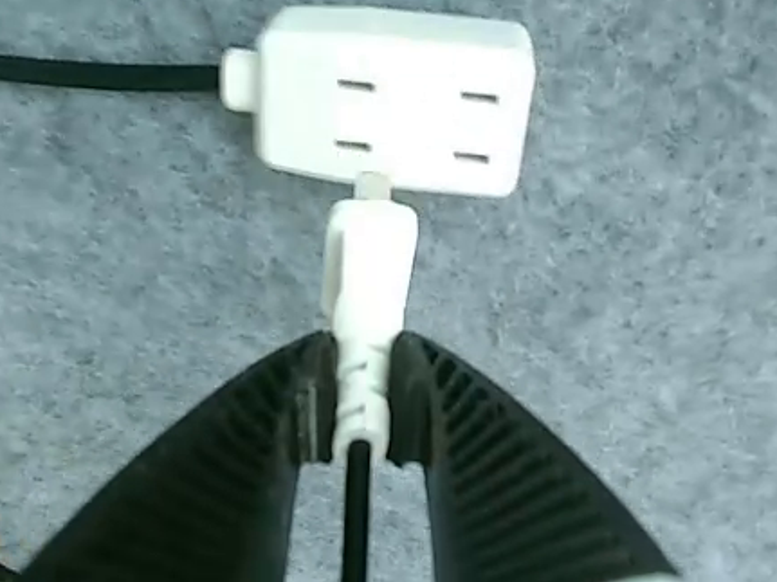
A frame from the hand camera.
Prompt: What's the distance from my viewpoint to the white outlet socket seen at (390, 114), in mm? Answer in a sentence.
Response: The camera is separated from the white outlet socket seen at (390, 114) by 162 mm.

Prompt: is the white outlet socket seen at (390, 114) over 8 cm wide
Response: no

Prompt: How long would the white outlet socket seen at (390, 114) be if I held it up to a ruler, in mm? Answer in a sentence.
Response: The longest visible dimension of the white outlet socket seen at (390, 114) is 62 mm.

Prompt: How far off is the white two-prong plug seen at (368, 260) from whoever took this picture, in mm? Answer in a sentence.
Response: The depth of the white two-prong plug seen at (368, 260) is 133 mm.

